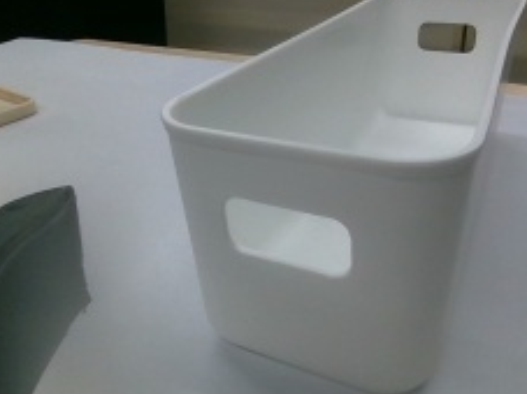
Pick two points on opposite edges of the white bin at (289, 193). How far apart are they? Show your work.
Physical size ≈ 8.7 cm
Edge pixels: (165, 125), (465, 198)
Apparent size = √((465 - 165)² + (198 - 125)²) = 309 px
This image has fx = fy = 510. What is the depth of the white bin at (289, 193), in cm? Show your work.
Distance from the camera = focal length × physical size / apparent size = 510 × 8.7 / 309 = 14.4 cm
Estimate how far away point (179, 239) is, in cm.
26.6
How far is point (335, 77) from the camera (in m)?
0.30
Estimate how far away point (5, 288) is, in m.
0.07
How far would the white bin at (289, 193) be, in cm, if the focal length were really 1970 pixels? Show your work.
Distance from the camera = focal length × physical size / apparent size = 1970 × 8.7 / 309 = 55.5 cm
